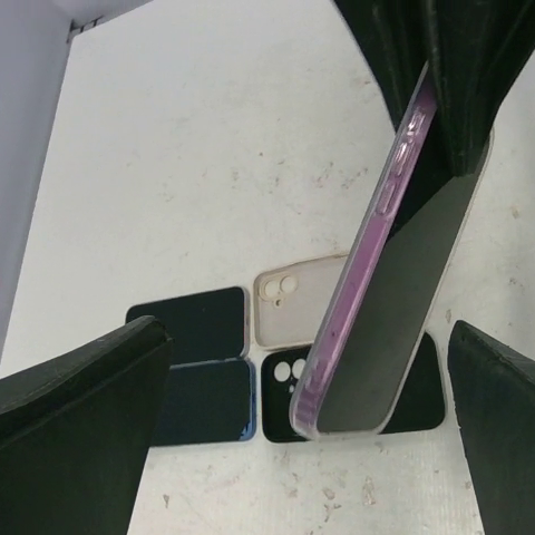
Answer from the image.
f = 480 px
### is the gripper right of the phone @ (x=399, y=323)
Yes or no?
No.

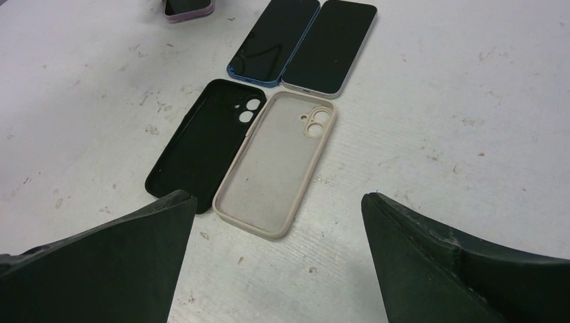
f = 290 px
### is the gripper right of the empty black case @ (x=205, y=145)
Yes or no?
Yes.

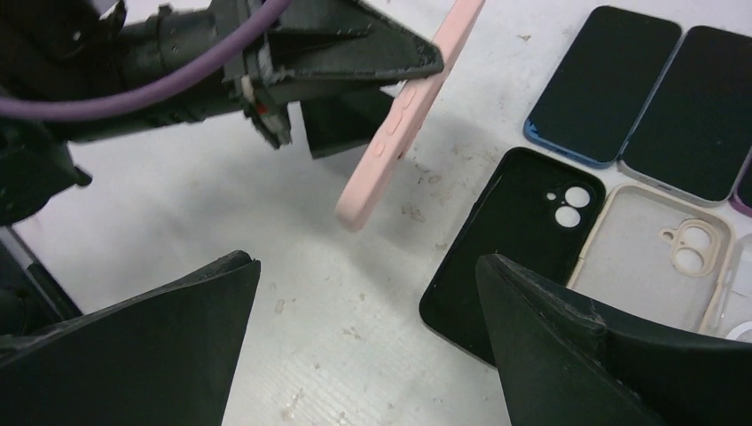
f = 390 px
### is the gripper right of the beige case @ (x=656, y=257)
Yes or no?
No.

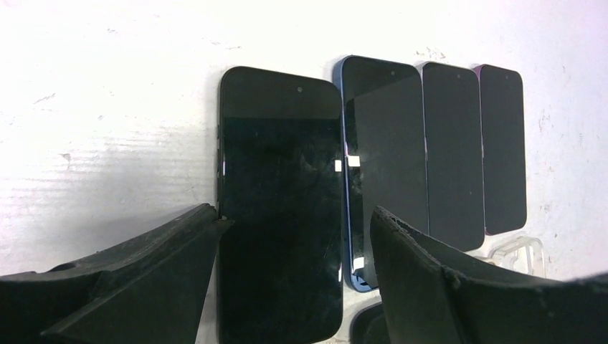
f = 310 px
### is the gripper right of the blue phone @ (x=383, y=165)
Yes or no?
No.

